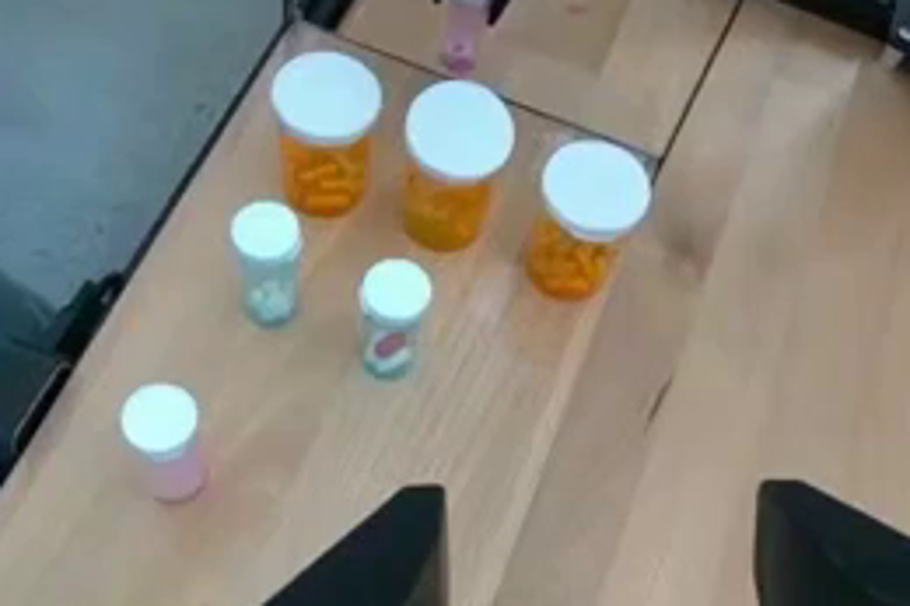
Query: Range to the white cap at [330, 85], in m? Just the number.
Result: 0.477
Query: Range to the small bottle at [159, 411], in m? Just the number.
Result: 0.405
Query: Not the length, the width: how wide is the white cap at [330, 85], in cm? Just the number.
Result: 4.3
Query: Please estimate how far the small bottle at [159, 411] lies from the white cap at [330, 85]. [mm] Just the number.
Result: 159
